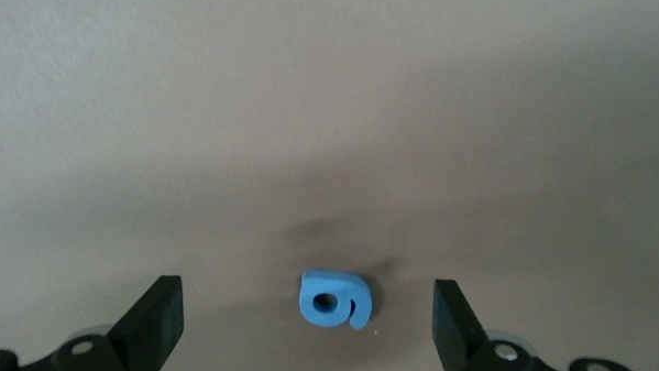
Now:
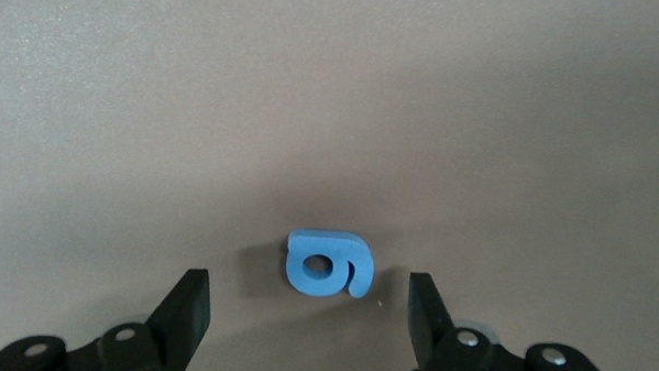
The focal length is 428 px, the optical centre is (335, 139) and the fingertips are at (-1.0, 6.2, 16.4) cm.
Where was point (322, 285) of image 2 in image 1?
[328, 318]
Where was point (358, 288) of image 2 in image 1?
[357, 321]
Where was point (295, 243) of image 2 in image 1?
[307, 283]
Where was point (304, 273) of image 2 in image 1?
[313, 307]
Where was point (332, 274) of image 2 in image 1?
[337, 309]
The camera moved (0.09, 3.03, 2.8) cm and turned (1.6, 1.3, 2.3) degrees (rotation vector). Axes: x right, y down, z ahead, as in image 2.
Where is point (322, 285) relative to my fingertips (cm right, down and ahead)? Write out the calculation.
In image 1: (328, 318)
Lens distortion: small
Corrected for the turn = (328, 318) rotated by (-1.6, -1.3, -2.3) degrees = (326, 333)
Parallax in y = 333 − 285 = 48 px
Pixels from centre = 333 − 139 = 194 px
Depth = (focal length × move down − pixels from centre × move ahead) / parallax = (428 × 3.03 − 194 × 2.8) / 48 = (1296.84 − 543.2) / 48 = 753.64 / 48 = 15.7 cm
Right of the camera = (x − centre x) × depth / focal length = (322 − 335) × 15.7 / 428 = -0.5 cm
Down from the camera = (y − centre y) × depth / focal length = (285 − 139) × 15.7 / 428 = 5.4 cm
Offset = (right, down, depth) − fingertips = (-0.5, 5.4, 15.7) − (-1.0, 6.2, 16.4) = (0.5, -0.8, -0.7) cm
Between the fingers? yes
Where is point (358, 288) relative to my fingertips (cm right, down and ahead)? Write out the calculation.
In image 1: (357, 321)
Lens distortion: small
Corrected for the turn = (357, 321) rotated by (-1.6, -1.3, -2.3) degrees = (355, 334)
Parallax in y = 334 − 288 = 46 px
Pixels from centre = 334 − 139 = 195 px
Depth = (focal length × move down − pixels from centre × move ahead) / parallax = (428 × 3.03 − 195 × 2.8) / 46 = (1296.84 − 546) / 46 = 750.84 / 46 = 16.3 cm
Right of the camera = (x − centre x) × depth / focal length = (358 − 335) × 16.3 / 428 = 0.9 cm
Down from the camera = (y − centre y) × depth / focal length = (288 − 139) × 16.3 / 428 = 5.7 cm
Offset = (right, down, depth) − fingertips = (0.9, 5.7, 16.3) − (-1.0, 6.2, 16.4) = (1.9, -0.5, -0.1) cm
Between the fingers? yes
